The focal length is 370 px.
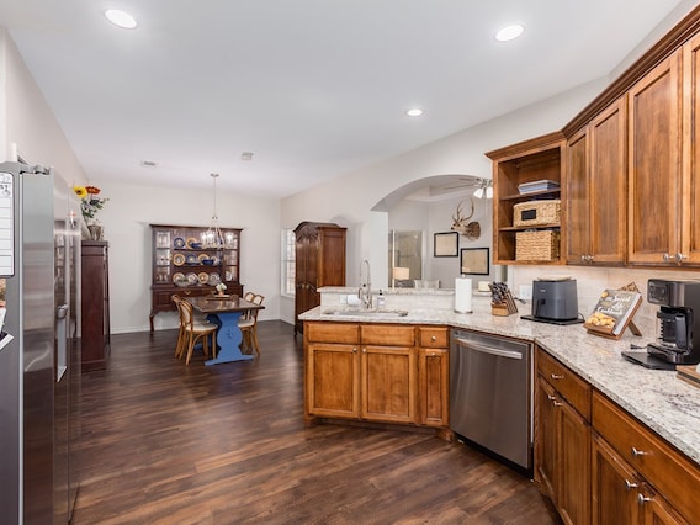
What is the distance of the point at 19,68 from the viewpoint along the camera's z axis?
2514mm

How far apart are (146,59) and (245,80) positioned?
2.25 ft

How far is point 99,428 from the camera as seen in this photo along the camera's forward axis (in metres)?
3.03

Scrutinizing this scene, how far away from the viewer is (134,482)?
2.31 meters

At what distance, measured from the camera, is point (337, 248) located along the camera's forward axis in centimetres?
605

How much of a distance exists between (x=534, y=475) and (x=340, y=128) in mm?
3446

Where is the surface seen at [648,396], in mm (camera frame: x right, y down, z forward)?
(1075, 480, 1328)

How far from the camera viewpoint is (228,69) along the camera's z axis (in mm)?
2724

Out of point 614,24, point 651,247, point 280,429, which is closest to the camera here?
point 651,247

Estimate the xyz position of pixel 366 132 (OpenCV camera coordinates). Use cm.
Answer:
(18, -144, 408)

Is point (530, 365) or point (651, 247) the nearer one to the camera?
point (651, 247)

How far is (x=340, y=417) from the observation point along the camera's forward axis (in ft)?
10.1

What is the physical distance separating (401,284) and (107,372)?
16.9 feet

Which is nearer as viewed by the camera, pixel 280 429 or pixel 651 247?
pixel 651 247

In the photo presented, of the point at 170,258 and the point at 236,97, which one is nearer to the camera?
the point at 236,97

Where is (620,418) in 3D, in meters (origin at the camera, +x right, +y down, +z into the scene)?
(0.99, 0.57, 1.35)

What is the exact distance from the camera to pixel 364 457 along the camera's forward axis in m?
2.61

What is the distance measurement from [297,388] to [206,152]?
3.18 m

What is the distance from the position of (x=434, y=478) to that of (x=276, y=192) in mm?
6336

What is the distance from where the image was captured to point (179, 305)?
207 inches

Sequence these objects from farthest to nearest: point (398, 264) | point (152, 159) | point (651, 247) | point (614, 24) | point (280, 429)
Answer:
point (398, 264), point (152, 159), point (280, 429), point (614, 24), point (651, 247)

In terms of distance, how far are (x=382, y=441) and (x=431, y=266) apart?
17.9 feet

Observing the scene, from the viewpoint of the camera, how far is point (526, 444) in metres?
2.33
